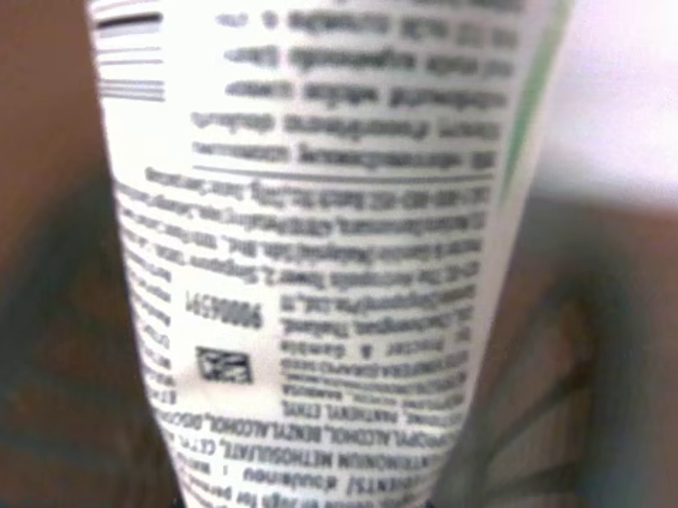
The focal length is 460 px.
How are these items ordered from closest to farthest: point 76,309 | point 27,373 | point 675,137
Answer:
point 27,373, point 76,309, point 675,137

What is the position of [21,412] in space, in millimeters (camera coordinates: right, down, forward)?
(-186, 93, 253)

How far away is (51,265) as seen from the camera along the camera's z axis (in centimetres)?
26.6

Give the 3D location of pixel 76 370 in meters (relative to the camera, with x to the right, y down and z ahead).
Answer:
(-0.169, 0.075, 0.282)

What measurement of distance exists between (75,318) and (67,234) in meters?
0.053

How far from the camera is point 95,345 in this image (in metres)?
0.293

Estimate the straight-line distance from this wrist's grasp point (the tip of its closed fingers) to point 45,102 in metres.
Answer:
0.522

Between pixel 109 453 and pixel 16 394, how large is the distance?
8.9 cm

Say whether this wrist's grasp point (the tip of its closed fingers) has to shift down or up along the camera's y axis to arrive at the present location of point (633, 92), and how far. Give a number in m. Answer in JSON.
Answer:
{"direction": "up", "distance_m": 0.170}

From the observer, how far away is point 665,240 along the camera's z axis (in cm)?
47.4

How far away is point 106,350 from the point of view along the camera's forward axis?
0.301 m

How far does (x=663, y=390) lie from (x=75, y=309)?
1.528ft

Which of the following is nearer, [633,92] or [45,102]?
[633,92]

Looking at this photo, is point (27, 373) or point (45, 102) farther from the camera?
point (45, 102)

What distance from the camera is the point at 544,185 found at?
1.736ft

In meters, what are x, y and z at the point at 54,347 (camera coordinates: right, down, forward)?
(-0.175, 0.058, 0.268)

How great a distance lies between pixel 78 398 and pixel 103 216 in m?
0.120

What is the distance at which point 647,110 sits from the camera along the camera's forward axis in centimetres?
41.0

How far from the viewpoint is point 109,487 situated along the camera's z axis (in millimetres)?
315

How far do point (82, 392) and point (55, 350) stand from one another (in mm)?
37

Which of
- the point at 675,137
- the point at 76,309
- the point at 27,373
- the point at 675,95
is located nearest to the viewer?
the point at 27,373

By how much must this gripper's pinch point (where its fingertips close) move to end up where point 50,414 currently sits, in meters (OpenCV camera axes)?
(-0.171, 0.065, 0.174)

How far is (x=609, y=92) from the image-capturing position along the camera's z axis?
0.409 metres

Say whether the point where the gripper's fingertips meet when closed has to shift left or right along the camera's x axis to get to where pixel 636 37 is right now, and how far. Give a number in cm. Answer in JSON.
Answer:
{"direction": "right", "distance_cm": 23.4}

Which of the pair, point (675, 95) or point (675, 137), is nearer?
point (675, 95)

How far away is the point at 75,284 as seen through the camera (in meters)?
0.278
